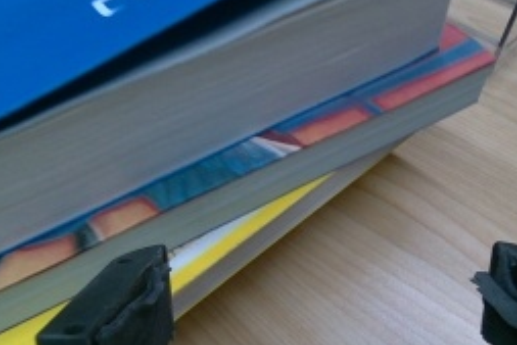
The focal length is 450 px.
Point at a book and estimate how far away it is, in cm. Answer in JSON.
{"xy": [270, 52], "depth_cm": 13.2}
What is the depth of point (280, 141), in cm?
14.7
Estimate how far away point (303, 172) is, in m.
0.154
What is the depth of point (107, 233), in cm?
12.6
